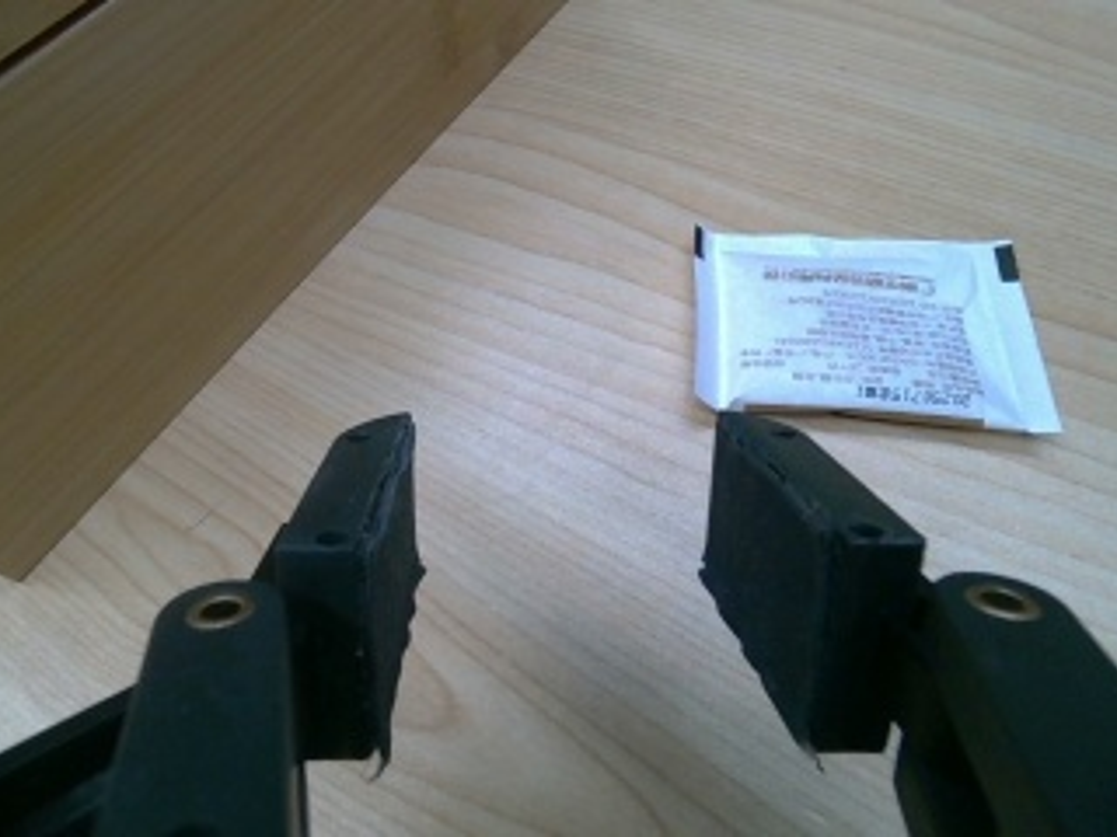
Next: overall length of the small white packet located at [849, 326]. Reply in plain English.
I'd say 2.6 in.

